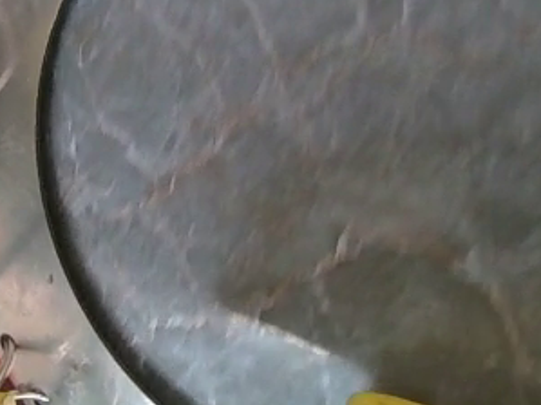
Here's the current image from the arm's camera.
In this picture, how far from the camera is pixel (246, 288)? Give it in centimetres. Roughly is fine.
Around 10cm

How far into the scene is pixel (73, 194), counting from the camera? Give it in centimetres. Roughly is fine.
Around 11cm

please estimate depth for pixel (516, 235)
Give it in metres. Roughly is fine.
Around 0.08m

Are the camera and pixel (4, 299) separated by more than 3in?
Yes

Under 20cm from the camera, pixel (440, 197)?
Yes

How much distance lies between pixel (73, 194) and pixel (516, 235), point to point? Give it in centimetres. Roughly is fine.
Around 7cm

